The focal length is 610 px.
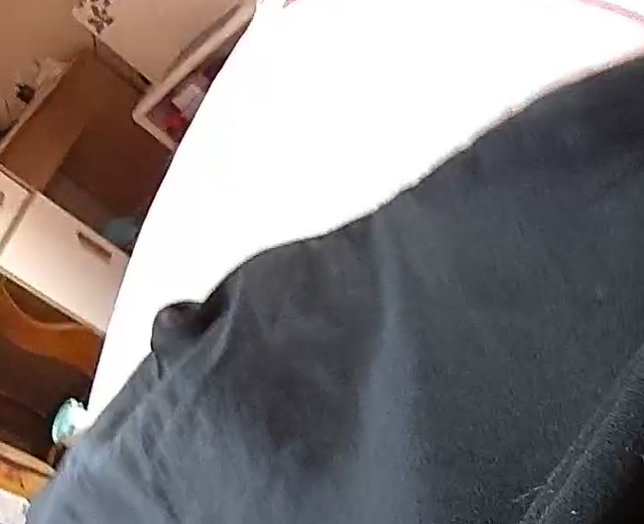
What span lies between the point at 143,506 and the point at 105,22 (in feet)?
6.412

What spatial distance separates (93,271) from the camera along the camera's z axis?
1.617 metres

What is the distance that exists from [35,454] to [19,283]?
0.441 metres

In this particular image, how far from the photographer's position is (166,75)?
6.062ft

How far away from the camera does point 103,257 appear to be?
1673mm

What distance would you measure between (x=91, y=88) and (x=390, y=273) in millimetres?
2125

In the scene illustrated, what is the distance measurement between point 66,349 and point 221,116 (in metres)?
0.883

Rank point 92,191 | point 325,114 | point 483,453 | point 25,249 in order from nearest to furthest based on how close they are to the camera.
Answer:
point 483,453 → point 325,114 → point 25,249 → point 92,191

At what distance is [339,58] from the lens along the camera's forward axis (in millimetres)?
609

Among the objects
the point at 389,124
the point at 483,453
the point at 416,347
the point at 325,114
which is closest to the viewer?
the point at 483,453

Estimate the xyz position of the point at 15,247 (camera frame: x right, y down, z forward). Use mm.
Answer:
(-789, -95, 1439)

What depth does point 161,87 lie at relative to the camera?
1791 mm

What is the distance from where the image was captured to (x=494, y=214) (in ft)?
0.697

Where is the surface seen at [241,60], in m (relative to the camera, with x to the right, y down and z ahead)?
(-0.147, -0.342, 0.982)

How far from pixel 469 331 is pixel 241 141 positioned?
0.505 meters

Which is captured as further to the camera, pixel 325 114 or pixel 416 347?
pixel 325 114

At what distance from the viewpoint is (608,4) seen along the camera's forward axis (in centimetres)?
35.0

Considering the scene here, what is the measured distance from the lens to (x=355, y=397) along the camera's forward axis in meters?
0.206

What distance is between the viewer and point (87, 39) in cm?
196.2

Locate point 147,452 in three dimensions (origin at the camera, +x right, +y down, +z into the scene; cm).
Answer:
(-8.6, 8.3, 27.3)

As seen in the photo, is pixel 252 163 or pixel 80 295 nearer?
pixel 252 163

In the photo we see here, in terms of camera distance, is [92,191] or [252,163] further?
[92,191]

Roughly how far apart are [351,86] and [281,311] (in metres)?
0.314
